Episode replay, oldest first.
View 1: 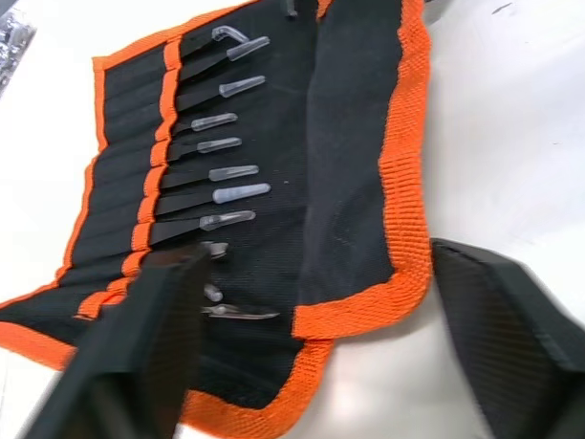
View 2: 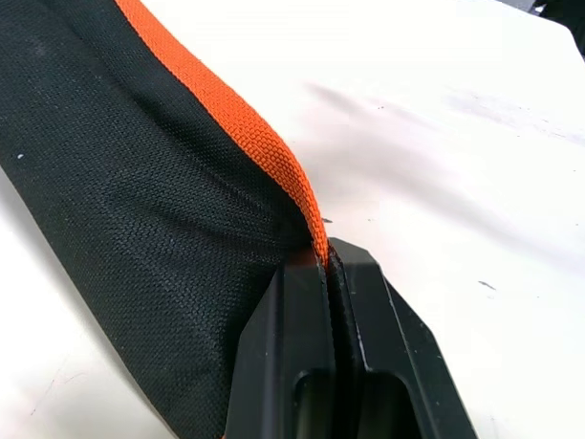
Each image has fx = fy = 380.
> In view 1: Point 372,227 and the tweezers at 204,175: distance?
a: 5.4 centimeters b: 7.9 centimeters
b
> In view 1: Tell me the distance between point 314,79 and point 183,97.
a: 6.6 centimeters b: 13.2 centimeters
a
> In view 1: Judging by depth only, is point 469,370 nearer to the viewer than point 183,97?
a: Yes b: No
a
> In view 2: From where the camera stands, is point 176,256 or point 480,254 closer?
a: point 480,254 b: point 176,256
b
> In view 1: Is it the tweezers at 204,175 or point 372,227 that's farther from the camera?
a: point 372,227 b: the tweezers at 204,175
b
